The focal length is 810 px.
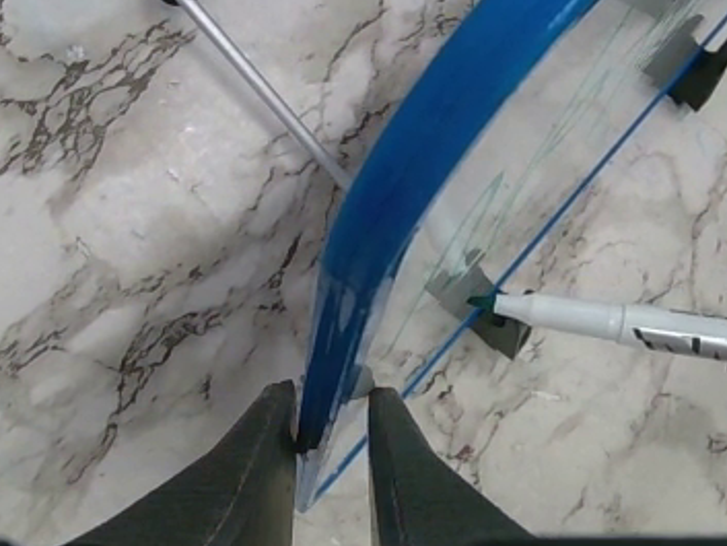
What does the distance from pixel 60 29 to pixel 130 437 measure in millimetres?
124

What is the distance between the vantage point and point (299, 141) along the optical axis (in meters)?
0.270

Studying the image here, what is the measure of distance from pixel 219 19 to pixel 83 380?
0.399ft

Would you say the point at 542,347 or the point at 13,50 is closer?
the point at 13,50

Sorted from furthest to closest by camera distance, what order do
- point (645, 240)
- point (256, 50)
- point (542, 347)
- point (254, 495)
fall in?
1. point (645, 240)
2. point (542, 347)
3. point (256, 50)
4. point (254, 495)

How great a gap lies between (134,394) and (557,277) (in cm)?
16.1

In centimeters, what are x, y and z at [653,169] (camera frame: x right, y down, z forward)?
(12.0, -4.2, 33.3)

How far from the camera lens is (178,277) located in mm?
250

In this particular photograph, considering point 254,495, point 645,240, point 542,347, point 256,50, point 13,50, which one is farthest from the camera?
point 645,240

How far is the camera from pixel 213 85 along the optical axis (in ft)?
0.854

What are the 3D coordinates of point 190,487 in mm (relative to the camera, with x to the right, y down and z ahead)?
(-21, 26, 96)

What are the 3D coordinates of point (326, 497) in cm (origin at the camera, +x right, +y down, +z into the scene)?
(-1.2, 7.4, 26.2)

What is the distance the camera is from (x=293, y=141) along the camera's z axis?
0.883 ft

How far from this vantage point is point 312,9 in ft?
0.906

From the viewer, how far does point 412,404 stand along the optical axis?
0.278 m

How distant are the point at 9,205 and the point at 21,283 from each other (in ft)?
0.075

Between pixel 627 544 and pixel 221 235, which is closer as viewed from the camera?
pixel 627 544

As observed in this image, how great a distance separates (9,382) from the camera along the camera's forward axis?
0.228 meters

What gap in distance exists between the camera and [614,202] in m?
0.323

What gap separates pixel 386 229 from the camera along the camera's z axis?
94mm

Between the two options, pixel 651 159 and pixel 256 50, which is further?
pixel 651 159
